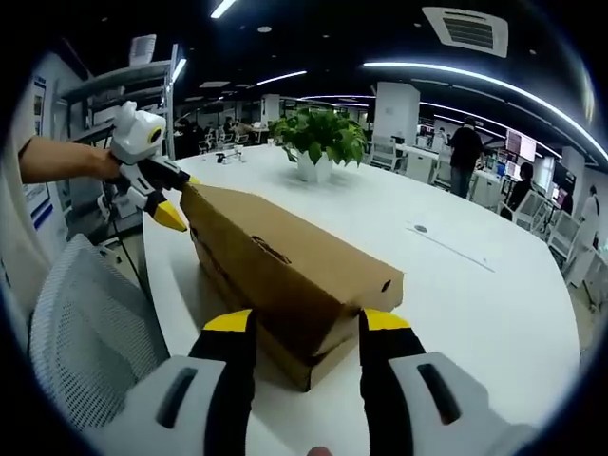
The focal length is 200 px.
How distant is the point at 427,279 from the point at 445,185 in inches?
116.22

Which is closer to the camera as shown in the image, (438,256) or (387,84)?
(438,256)

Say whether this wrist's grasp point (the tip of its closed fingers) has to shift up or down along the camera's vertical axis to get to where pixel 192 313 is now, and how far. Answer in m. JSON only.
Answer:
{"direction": "down", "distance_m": 0.075}

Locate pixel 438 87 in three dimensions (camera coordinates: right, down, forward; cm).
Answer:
(352.9, -360.9, 344.8)

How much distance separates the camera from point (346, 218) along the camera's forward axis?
0.522 m

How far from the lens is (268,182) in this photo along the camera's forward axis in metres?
0.763

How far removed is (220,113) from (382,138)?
211.60 inches

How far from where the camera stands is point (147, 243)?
36.9cm

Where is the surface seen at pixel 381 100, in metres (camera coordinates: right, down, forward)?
(2.137, -3.466, 4.500)

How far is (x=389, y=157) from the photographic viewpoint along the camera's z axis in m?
3.020

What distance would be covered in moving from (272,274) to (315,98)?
23.028ft

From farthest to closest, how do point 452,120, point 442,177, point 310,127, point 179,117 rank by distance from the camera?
point 179,117, point 452,120, point 442,177, point 310,127

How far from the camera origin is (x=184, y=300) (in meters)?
0.256

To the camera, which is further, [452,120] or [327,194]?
[452,120]

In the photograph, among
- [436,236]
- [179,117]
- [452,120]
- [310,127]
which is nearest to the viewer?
[436,236]

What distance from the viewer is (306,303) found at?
3.85 inches

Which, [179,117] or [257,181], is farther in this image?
[179,117]

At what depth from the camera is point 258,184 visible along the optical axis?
0.741m

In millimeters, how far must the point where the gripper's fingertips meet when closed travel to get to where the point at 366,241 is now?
326

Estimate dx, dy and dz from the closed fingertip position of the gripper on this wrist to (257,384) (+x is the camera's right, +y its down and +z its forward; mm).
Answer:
(-63, 121, 36)

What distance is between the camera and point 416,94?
4.102 meters

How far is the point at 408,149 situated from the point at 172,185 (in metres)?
3.383

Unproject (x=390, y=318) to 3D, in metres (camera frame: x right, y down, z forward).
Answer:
(0.045, 0.049, 0.088)

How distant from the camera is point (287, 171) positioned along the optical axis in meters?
0.917

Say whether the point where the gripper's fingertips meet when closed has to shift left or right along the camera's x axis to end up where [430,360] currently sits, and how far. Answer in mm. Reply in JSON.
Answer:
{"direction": "right", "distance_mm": 34}

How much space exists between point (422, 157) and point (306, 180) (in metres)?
2.633

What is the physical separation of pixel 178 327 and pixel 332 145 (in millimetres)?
675
